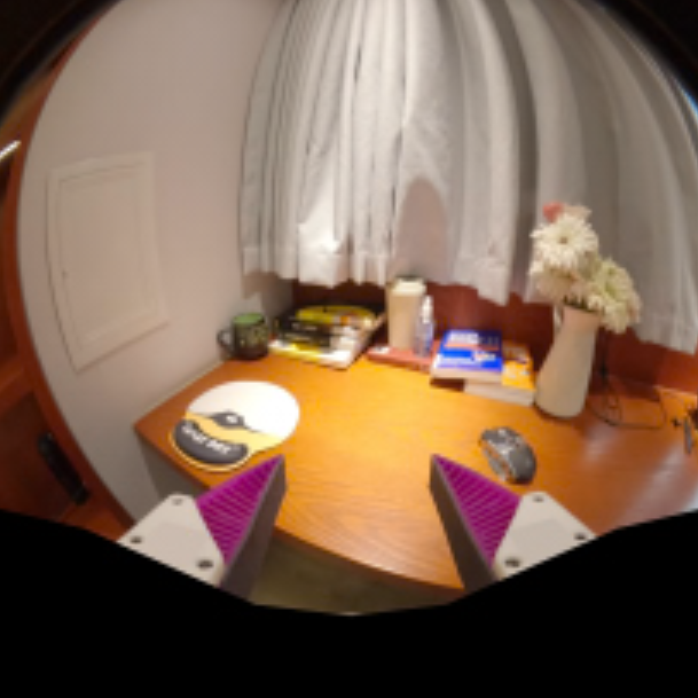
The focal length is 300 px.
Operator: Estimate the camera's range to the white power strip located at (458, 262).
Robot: white power strip not visible
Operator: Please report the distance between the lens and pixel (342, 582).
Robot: 86.6cm
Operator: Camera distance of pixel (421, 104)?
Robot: 42.9cm
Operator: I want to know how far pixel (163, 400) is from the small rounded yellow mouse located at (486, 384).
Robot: not in the image
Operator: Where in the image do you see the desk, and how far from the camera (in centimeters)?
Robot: (362, 441), 47.1cm
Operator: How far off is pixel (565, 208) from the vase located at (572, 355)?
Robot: 26.8cm
